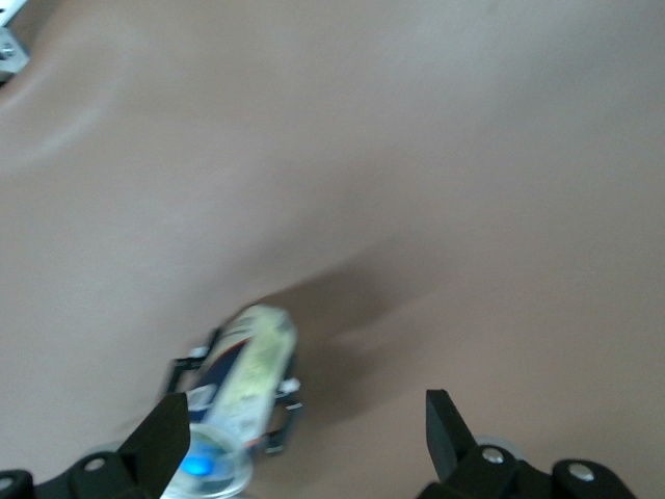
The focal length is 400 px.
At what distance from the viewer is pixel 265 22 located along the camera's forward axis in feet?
1.262

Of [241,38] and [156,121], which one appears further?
[156,121]

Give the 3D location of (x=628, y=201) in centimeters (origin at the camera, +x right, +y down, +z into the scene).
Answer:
(29.7, -5.1, 40.4)

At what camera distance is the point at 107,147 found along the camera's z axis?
0.439m

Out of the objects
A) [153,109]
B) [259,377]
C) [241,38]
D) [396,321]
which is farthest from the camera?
[396,321]

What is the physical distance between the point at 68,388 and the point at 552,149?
2.208 feet

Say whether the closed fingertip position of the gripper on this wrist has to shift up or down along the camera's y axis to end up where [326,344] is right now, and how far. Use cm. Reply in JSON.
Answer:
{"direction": "down", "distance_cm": 5.6}

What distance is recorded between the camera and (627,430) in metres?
0.497

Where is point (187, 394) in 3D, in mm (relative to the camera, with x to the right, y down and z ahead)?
(-122, 118, 330)

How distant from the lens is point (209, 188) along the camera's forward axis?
0.447m

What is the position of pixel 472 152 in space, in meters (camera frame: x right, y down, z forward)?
(0.138, -0.100, 0.405)

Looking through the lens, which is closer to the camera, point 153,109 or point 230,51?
point 230,51

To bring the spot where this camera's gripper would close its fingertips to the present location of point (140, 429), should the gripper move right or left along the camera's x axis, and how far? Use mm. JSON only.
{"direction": "left", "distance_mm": 48}

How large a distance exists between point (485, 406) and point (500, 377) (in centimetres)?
4.7

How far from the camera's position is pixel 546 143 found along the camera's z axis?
0.394m

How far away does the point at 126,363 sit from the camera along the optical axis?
0.530 metres

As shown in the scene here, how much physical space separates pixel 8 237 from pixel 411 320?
0.498 meters

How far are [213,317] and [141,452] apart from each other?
1.309ft

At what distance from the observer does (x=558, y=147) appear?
1.292 ft

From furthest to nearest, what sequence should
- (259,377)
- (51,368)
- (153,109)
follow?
1. (51,368)
2. (153,109)
3. (259,377)

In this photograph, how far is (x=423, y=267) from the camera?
45.3cm

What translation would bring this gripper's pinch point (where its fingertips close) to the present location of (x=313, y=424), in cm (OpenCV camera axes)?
(-1.9, 17.6, 38.0)

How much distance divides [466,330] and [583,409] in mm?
185

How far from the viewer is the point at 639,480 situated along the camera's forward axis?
520 millimetres

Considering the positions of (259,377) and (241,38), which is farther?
(241,38)

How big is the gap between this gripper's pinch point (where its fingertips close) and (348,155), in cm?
30.2

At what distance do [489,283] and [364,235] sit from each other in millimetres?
151
